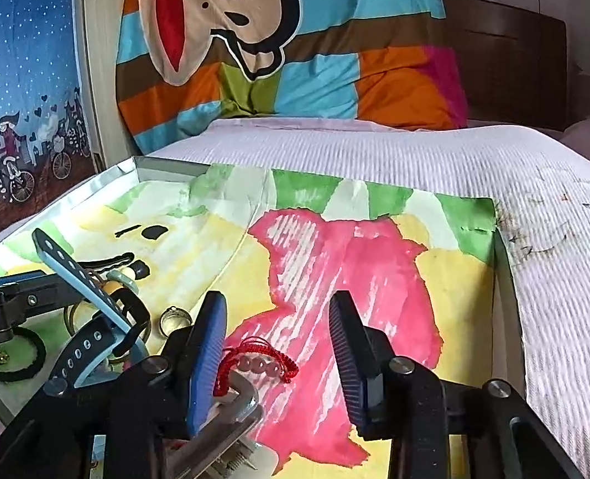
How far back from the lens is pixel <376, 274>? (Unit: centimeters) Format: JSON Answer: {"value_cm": 21.8}
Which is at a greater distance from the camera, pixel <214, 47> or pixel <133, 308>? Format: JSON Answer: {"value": "pixel <214, 47>"}
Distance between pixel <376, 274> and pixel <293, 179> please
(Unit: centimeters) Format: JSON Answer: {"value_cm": 10.3}
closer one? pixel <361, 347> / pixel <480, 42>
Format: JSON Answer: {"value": "pixel <361, 347>"}
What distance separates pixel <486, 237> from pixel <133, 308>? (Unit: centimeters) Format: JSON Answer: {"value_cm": 22.1}
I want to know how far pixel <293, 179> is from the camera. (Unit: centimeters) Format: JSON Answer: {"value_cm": 26.9}
